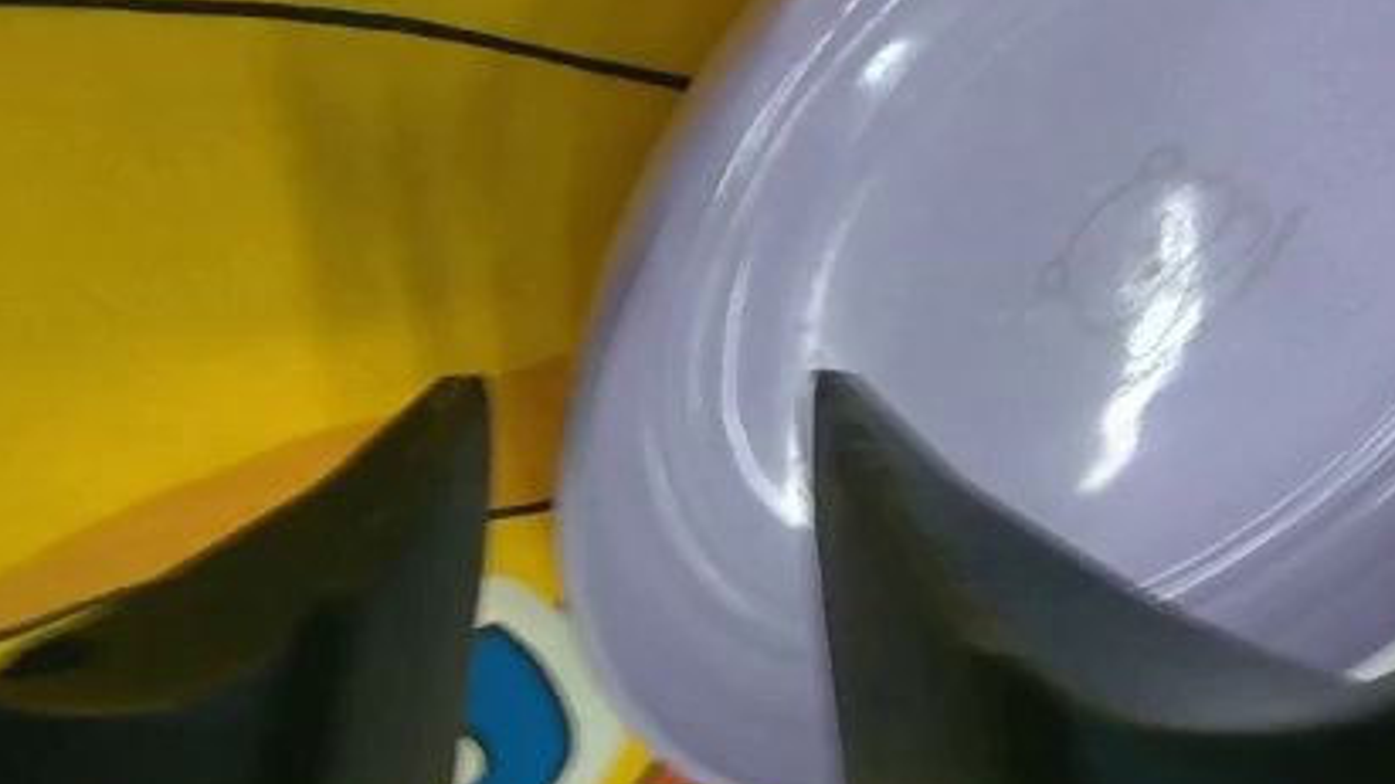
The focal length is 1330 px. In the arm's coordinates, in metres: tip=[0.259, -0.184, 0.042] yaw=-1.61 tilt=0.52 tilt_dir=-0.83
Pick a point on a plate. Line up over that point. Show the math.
Plate: at (1216, 140)
Going straight down, the gripper lands at: (624, 378)
Offset right in the image ≈ 0.099 m
Offset up in the image ≈ 0.006 m
Image right, in the arm's axes = (cos(yaw), sin(yaw)) = (cos(-1.61), sin(-1.61)) = (-0.039, -0.999)
Image up, in the arm's axes = (-sin(yaw), cos(yaw)) = (0.999, -0.039)
Move = offset right × image right + offset up × image up = 0.099 × (-0.039, -0.999) + 0.006 × (0.999, -0.039) = (0.002, -0.099) m
New position = tip + move = (0.259, -0.184) + (0.002, -0.099) = (0.261, -0.283) m
Length of the move = √(0.002² + (-0.099)²) = 0.099 m
Lined up to begin with (within 0.02 m)? 0.099 ≥ 0.02, so no
